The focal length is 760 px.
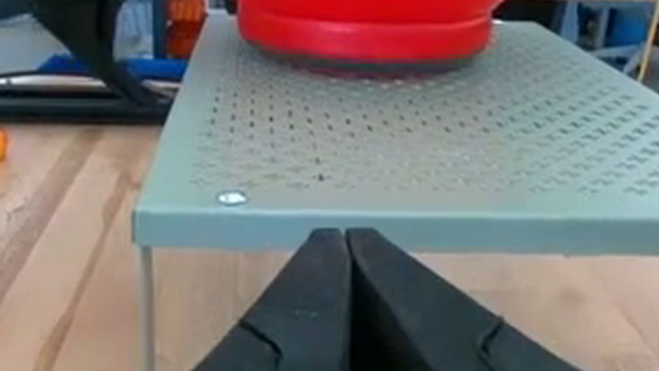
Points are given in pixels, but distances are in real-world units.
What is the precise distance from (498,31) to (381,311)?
1.440 ft

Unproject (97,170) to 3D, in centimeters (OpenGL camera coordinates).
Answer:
(-20.0, 1.3, -63.5)

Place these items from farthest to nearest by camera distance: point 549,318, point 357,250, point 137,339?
1. point 549,318
2. point 137,339
3. point 357,250

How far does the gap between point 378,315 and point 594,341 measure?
40.0cm

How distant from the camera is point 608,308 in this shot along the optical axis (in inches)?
19.08

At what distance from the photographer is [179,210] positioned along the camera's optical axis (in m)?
0.225

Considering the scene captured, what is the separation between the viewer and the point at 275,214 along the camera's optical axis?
227 mm

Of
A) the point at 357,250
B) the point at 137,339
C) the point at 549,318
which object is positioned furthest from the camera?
the point at 549,318

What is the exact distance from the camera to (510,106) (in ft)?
1.118

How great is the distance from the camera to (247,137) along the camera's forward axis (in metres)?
0.288

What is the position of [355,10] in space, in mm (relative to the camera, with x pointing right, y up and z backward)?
(11, 81, -349)

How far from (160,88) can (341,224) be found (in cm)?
58.4

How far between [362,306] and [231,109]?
24.0 cm

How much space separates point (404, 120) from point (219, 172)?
0.095m

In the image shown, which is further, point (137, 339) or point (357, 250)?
point (137, 339)

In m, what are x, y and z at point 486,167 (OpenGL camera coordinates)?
(0.054, 0.007, -0.270)

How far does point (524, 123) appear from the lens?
0.320 metres

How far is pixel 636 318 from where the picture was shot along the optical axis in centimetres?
47.5

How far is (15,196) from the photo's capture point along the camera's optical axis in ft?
1.911

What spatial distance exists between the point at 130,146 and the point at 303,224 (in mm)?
498

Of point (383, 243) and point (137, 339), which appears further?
point (137, 339)

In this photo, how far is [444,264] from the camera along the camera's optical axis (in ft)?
1.726
